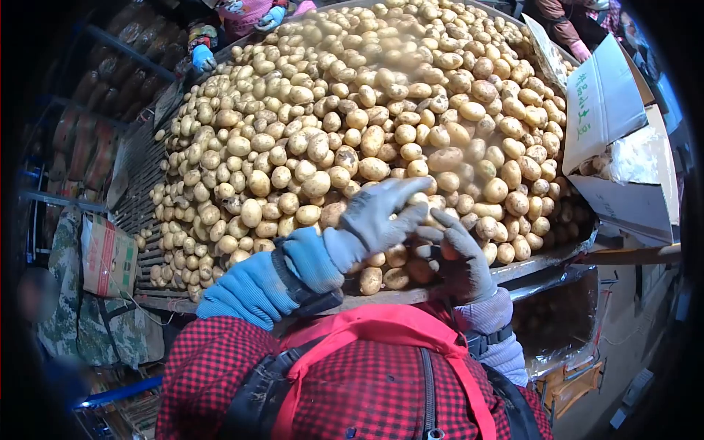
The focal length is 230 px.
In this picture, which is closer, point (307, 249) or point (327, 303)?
point (307, 249)

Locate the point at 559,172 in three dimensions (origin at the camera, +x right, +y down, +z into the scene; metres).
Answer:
(0.483, -0.123, 0.361)

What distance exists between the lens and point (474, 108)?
37.0 cm

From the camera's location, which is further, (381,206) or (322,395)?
(381,206)

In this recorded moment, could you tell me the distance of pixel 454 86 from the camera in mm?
394

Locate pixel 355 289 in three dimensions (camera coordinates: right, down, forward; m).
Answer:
(-0.002, 0.144, 0.483)

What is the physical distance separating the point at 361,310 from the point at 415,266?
182mm

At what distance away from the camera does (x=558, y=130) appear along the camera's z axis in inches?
13.41

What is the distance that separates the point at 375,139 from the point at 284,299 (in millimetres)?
341

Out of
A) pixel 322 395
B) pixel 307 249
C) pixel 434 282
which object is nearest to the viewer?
pixel 322 395

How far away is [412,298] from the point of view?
39.2 centimetres

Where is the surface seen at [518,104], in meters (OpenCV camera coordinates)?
(0.360, -0.266, 0.350)

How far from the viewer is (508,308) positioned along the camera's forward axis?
0.955 feet

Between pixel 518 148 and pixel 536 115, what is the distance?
0.12 meters

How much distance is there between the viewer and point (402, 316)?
275mm

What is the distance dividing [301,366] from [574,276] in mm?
595

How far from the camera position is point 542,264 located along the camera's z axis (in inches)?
13.98

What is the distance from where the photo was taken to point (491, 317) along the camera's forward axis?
0.29m

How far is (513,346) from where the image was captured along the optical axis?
282 millimetres

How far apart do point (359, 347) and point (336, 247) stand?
0.20 metres

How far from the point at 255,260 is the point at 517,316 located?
76.2cm

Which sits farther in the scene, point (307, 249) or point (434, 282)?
point (434, 282)

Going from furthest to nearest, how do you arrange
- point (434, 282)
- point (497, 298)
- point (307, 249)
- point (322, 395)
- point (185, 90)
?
point (185, 90) > point (434, 282) > point (497, 298) > point (307, 249) > point (322, 395)
